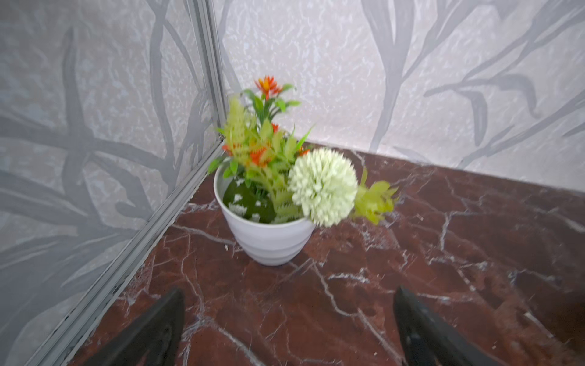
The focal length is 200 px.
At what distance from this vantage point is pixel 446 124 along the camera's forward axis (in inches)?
17.20

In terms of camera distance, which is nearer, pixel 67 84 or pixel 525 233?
pixel 67 84

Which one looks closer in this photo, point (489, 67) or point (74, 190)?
point (74, 190)

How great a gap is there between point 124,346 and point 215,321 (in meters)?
0.20

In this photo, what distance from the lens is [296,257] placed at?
29.3 cm

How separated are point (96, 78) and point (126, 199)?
164 millimetres

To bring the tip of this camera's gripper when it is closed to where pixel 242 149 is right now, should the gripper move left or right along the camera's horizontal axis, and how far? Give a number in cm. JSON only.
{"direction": "left", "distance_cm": 4.3}

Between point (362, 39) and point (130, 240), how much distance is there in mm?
527

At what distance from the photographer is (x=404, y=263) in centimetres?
29.5

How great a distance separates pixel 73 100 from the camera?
23.8 cm

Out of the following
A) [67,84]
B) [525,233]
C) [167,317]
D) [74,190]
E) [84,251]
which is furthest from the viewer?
[525,233]

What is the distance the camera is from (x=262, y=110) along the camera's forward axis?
200 mm

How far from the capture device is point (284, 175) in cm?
19.7

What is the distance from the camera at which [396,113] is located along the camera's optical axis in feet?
1.46

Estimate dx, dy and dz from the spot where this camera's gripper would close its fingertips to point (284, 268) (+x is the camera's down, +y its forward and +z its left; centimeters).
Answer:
(6.1, 18.5, 0.9)

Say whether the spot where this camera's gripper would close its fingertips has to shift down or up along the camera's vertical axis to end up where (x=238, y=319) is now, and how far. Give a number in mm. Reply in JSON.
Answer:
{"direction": "down", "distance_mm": 98}

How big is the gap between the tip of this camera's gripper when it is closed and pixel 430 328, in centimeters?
5.4

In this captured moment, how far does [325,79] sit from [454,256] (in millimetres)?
375

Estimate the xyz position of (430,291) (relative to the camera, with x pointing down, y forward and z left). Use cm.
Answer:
(13.5, 27.0, -18.4)

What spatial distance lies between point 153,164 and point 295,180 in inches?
12.53

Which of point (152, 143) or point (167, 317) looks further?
point (152, 143)

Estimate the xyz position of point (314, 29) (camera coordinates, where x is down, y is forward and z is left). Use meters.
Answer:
(-0.268, 0.384, -0.043)

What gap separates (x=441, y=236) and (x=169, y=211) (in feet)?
1.49

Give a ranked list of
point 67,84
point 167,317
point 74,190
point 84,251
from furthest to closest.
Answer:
1. point 84,251
2. point 74,190
3. point 67,84
4. point 167,317

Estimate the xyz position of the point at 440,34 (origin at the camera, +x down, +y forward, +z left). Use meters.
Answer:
(-0.237, 0.351, -0.256)

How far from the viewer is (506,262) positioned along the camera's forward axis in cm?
30.5

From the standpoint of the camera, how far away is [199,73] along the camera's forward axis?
1.439ft
